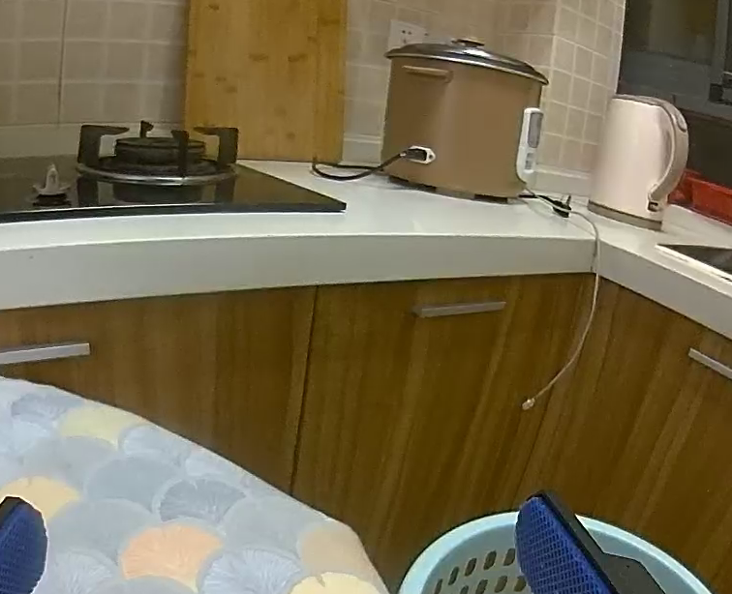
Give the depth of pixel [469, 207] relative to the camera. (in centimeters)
It's roughly 85.8 centimeters from the lens.
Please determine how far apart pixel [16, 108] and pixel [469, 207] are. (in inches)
I get 29.4 inches.
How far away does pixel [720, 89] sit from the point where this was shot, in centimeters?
Approximately 116.5 centimeters.
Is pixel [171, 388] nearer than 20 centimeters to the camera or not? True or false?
false
